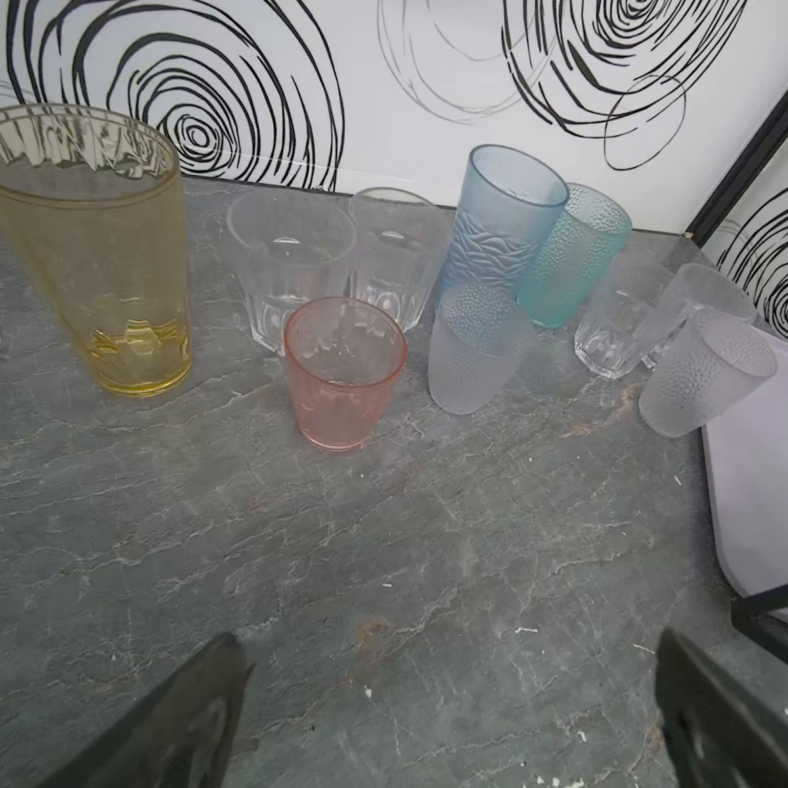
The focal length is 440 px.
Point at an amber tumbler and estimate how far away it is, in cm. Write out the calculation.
Position in the image: (76, 173)
Edges: (29, 277), (181, 188)
Size in the image = sqrt((181 - 29)**2 + (277 - 188)**2) = 176 px
True size ~ 8.5 cm
Distance = focal length * true size / size in the image = 440 * 8.5 / 176 = 21.2 cm
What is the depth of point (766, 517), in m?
0.394
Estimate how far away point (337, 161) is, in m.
0.530
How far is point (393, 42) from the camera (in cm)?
46.2
